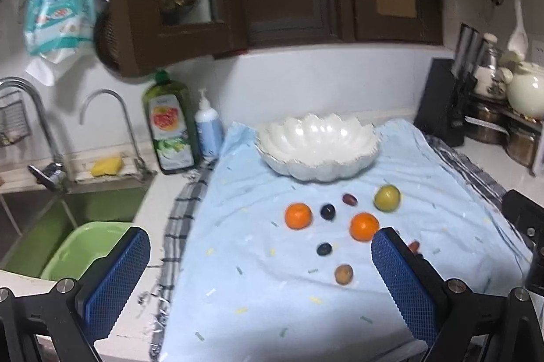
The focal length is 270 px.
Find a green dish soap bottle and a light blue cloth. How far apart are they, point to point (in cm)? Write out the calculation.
Green dish soap bottle: pixel (167, 100), depth ≈ 57.4 cm
Light blue cloth: pixel (262, 321), depth ≈ 27.0 cm
Gap across the image ≈ 37.9 cm
Depth gap = 57.4 - 27.0 = 30.4 cm
Total distance = sqrt(gap across the image^2 + depth gap^2) = sqrt(37.9^2 + 30.4^2) = 48.6 cm
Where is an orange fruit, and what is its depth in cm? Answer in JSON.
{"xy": [364, 225], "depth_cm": 36.5}
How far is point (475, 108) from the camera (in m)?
0.593
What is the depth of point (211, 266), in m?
0.361
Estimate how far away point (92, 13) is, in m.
0.533
